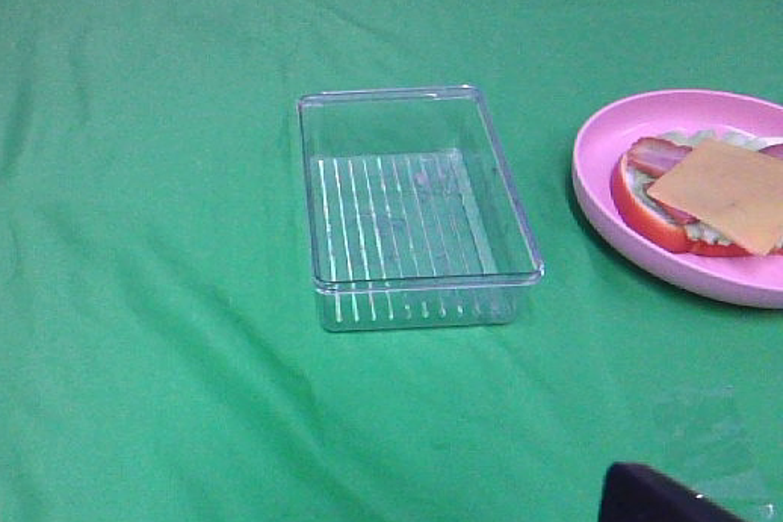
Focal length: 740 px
Prompt: Along the direction of approach, how far does the green cloth @ (271, 516) lie ahead of the tips in cm?
Response: 22.2

Prompt: What's the lateral misalignment of the green cloth @ (271, 516) relative to the jaws in cm?
Response: left: 1.0

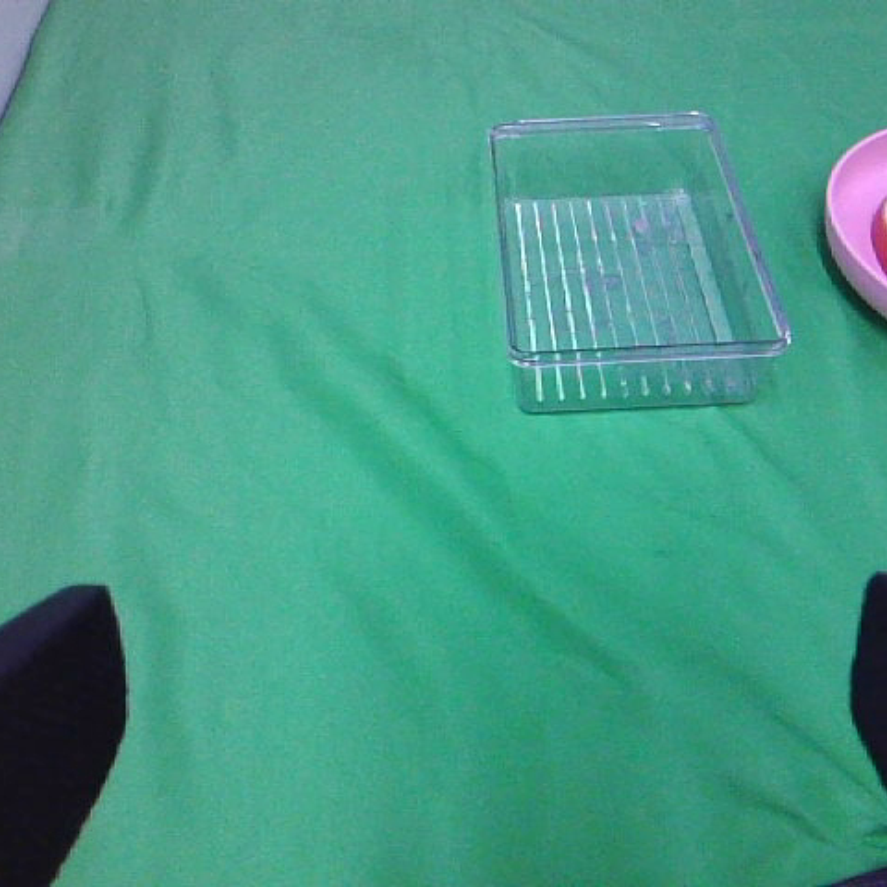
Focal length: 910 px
Prompt: Along the direction of approach, how far does the green cloth @ (457, 638) lie ahead of the tips in cm?
Response: 22.2

Prompt: What's the lateral misalignment of the green cloth @ (457, 638) relative to the jaws in cm?
Response: left: 1.0

